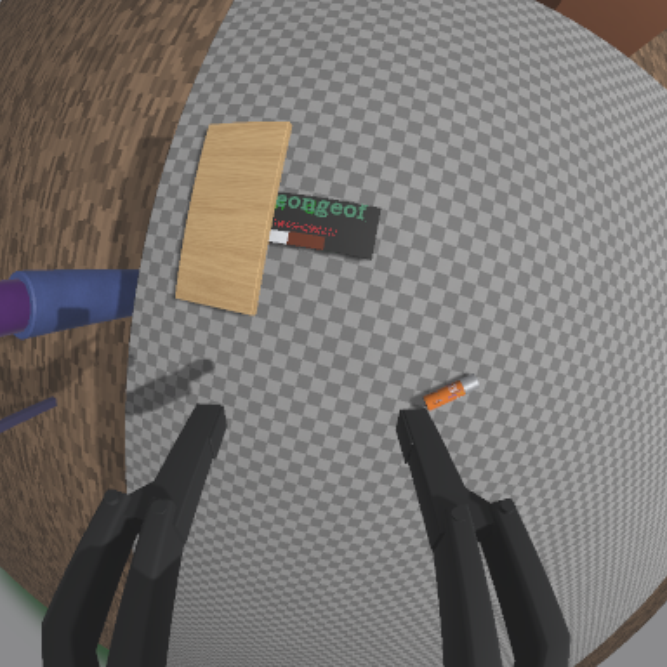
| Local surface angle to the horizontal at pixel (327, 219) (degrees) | 0 deg |
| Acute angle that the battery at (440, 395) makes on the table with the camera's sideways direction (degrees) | 25 deg |
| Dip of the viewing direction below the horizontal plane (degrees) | 80 deg |
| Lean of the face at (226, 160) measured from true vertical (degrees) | 82 deg |
